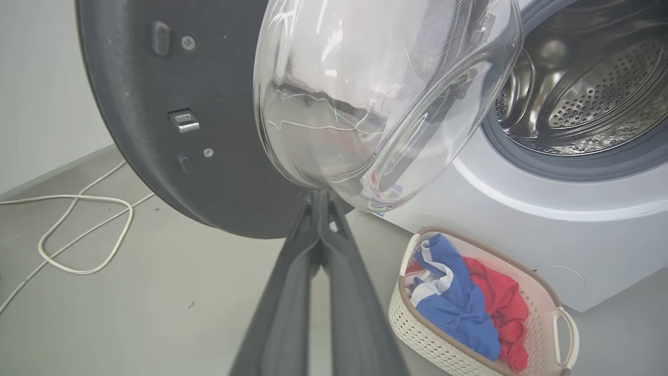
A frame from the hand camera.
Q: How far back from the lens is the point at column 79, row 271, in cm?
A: 54.0 cm
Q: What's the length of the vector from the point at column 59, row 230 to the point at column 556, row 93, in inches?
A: 54.6 in
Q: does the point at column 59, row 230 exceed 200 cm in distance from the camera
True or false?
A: false
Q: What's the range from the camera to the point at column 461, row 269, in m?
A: 0.565 m
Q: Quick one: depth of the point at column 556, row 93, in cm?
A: 70.6 cm
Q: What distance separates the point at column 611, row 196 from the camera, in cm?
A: 45.1 cm
